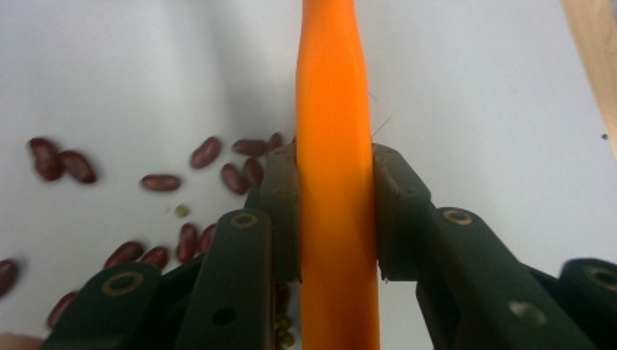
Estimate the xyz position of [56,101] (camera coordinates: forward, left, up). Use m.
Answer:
(0.122, 0.098, 0.029)

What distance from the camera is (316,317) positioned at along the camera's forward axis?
3.26 inches

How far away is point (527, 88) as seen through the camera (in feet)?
0.69

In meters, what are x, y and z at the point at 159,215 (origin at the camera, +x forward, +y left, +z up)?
(0.129, 0.061, -0.016)

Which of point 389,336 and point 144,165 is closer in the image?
point 144,165

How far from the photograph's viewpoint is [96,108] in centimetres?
12.6

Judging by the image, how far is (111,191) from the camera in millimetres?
124

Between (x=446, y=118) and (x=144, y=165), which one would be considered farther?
(x=446, y=118)

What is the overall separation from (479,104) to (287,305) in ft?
0.53

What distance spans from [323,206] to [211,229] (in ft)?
0.23

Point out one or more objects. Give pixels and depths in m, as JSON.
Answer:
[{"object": "brush handle", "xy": [335, 146], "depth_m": 0.079}]

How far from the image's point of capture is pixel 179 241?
0.13 m

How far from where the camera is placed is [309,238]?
3.24 inches

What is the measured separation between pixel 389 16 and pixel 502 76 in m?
0.09

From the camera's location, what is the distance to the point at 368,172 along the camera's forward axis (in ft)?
0.28

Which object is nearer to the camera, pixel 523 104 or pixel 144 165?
pixel 144 165

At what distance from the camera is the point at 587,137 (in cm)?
22.3

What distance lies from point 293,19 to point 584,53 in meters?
0.24
